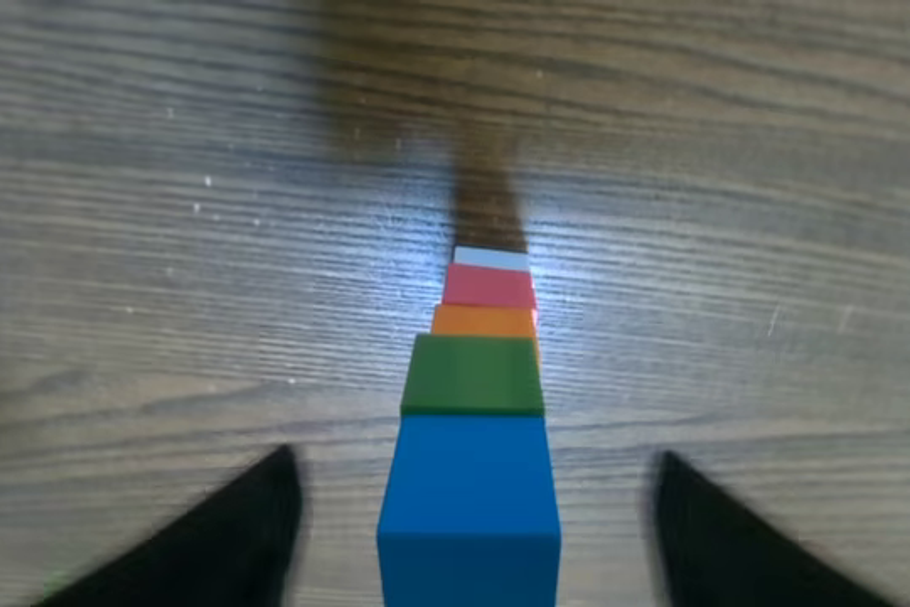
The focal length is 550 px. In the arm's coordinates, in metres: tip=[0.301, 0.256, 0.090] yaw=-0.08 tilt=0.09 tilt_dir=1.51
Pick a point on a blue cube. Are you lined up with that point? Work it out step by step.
Blue cube: pixel (450, 496)
Where the gripper would land: (474, 478)
Error right in the image ≈ -0.003 m
Error up in the image ≈ 0.006 m, after correcting for the viewing angle (in raw pixels, the point is below the landing spot)
Image right, in the arm's axes = (cos(yaw), sin(yaw)) = (cos(-0.08), sin(-0.08)) = (0.997, -0.080)
Image up, in the arm's axes = (-sin(yaw), cos(yaw)) = (0.080, 0.997)
Move = error right · image right + error up · image up = -0.003 · (0.997, -0.080) + 0.006 · (0.080, 0.997) = (-0.003, 0.006) m
Goal = tip + move = (0.301, 0.256) + (-0.003, 0.006) = (0.298, 0.262) m
Distance to move = √((-0.003)² + 0.006²) = 0.007 m
Lined up (within 0.02 m)? 0.007 < 0.02, so yes
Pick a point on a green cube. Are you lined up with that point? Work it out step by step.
Green cube: pixel (472, 373)
Where the gripper would land: (474, 478)
Error right in the image ≈ -0.001 m
Error up in the image ≈ 0.011 m
Image right, in the arm's axes = (cos(yaw), sin(yaw)) = (cos(-0.08), sin(-0.08)) = (0.997, -0.080)
Image up, in the arm's axes = (-sin(yaw), cos(yaw)) = (0.080, 0.997)
Move = error right · image right + error up · image up = -0.001 · (0.997, -0.080) + 0.011 · (0.080, 0.997) = (0.000, 0.011) m
Goal = tip + move = (0.301, 0.256) + (0.000, 0.011) = (0.301, 0.267) m
Distance to move = √(0.000² + 0.011²) = 0.011 m
Lined up (within 0.02 m)? 0.011 < 0.02, so yes
